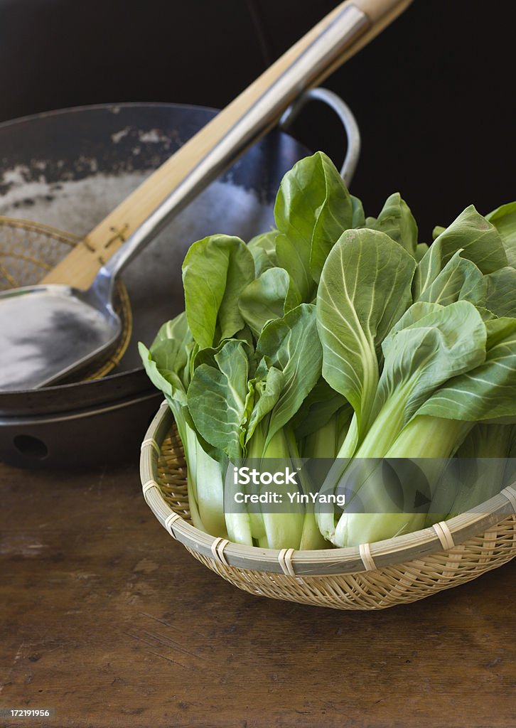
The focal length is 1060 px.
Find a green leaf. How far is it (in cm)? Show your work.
Position in the image: (360, 311)
Opposite edges: (359, 435), (372, 230)
Span in pixels = √((372 − 359)² + (435 − 230)²) = 205 px
Real span ≈ 13.5 cm
Distance from the camera = focal length × real span ÷ span in pixels = 1060 × 13.5 ÷ 205 = 69.8 cm
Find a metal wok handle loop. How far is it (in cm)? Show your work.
Position in the image: (341, 116)
Opposite edges: (303, 93), (358, 158)
Span in pixels = √((358 − 303)² + (158 − 93)²) = 85 px
Real span ≈ 7.9 cm
Distance from the camera = focal length × real span ÷ span in pixels = 1060 × 7.9 ÷ 85 = 98.5 cm
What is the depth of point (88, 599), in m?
0.770
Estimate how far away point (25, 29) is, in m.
1.236
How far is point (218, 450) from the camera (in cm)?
72.9
